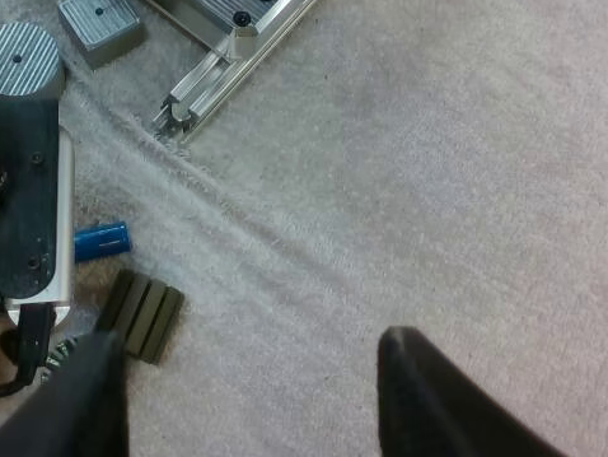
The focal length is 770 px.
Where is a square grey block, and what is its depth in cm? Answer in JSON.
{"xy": [101, 21], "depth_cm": 47.8}
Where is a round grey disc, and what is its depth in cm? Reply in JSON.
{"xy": [18, 56], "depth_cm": 46.6}
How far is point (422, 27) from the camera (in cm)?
52.2
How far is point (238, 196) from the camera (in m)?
0.47
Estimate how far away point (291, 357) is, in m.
0.44
